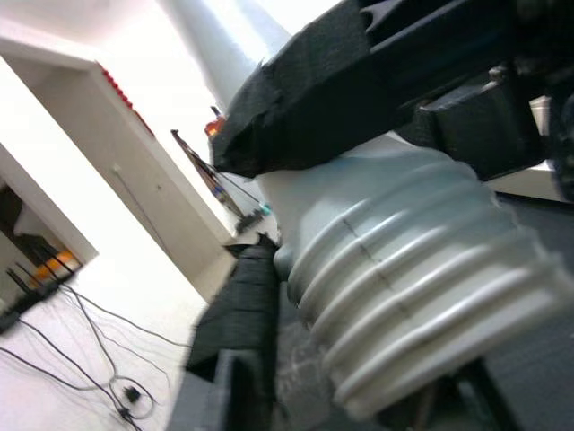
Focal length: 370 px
Input: By how much does the camera's distance to the spot at (478,90) exceed its distance to the spot at (491,43)?
Output: Close to 4 centimetres.
Input: By how much does the camera's distance to the spot at (101,415) exceed its distance to the spot at (343,289)?
Output: Close to 116 centimetres.
Input: By how much does the camera's distance to the spot at (42,369) exceed its distance to the spot at (320,304)?
Output: Close to 106 centimetres.
Input: How far is the spot at (313,132) from me, looking through this camera?
Output: Somewhere near 8 centimetres.
